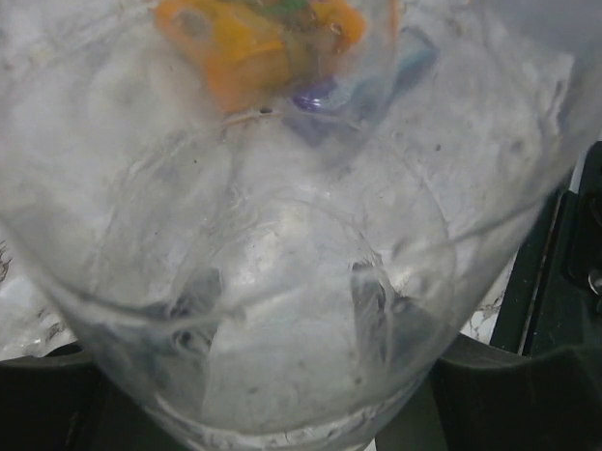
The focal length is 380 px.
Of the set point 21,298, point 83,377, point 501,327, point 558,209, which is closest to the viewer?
point 83,377

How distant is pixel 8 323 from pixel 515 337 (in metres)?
0.410

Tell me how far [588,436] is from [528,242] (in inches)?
15.87

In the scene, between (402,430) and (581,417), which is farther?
(402,430)

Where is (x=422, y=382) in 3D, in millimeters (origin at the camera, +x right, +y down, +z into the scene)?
(22, 28, 66)

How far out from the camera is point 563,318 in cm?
34.9

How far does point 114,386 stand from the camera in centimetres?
6.7

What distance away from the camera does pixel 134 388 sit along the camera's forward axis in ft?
0.245

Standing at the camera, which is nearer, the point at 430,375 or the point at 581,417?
the point at 581,417

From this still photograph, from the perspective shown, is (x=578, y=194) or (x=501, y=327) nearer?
(x=501, y=327)

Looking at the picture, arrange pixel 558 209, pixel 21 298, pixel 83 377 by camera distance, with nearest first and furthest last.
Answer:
1. pixel 83 377
2. pixel 21 298
3. pixel 558 209

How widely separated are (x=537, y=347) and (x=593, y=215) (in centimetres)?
17.1

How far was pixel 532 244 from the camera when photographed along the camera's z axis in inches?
14.96

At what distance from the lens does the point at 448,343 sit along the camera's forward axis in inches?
3.09

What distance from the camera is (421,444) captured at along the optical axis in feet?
0.234

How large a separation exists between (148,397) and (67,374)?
0.032 m

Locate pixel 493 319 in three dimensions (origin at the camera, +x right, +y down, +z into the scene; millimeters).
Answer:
(173, 84, 336)

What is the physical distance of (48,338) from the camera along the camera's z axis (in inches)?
10.57

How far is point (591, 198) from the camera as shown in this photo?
41.2 cm

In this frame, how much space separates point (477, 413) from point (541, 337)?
35.3cm

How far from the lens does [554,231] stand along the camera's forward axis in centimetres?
39.4

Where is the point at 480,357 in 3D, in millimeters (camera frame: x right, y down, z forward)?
(32, 24, 66)
